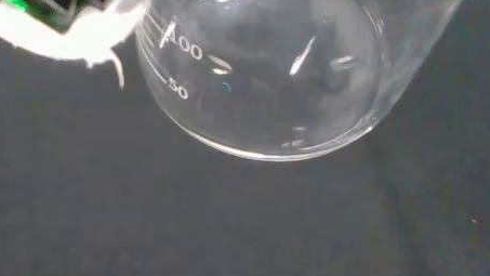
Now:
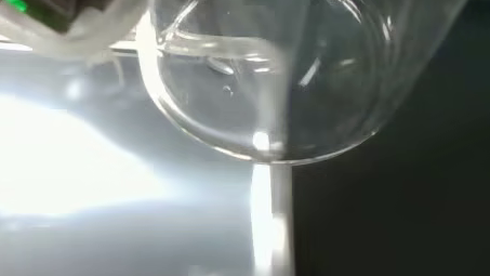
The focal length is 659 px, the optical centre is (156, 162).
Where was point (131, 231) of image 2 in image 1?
out of view
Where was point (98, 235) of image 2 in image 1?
out of view
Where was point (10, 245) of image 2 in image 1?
out of view
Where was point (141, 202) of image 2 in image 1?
out of view
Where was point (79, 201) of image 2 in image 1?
out of view
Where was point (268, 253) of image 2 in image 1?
out of view
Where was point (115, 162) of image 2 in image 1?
out of view
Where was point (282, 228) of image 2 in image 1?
out of view
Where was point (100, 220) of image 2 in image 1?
out of view
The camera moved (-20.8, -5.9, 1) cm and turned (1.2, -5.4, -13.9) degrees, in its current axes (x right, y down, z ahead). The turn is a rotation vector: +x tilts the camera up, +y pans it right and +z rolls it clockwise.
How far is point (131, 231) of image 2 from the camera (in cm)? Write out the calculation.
Match in image 1: out of view, so can't triangulate
Estimated depth ≈ 30.1 cm
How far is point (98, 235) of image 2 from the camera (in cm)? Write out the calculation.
Match in image 1: out of view, so can't triangulate
Estimated depth ≈ 30.0 cm
